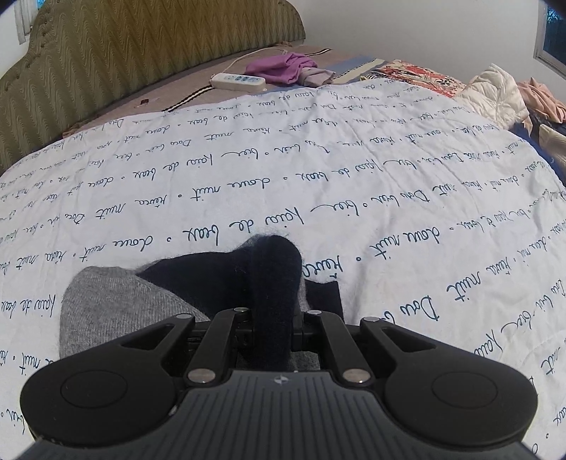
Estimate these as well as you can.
Of point (398, 32) and point (328, 29), which lies nearer to the camera?
point (398, 32)
Tell me which of point (323, 142) and point (344, 24) sits nearer to the lens.
point (323, 142)
distance camera point (430, 374)
Answer in centimeters. No need to be exact. Say it as you would aloud.
five centimetres
camera to point (159, 231) distance pls
Answer in centimeters. No need to be exact. Say it as you would aloud.
twenty-six centimetres
How far is point (344, 24) from point (398, 32), in centimeters? No need to be exact. Say it as you would aloud.
forty centimetres
Quick sanity check: point (471, 333) more than 26 centimetres out from the camera? (Y/N)
N
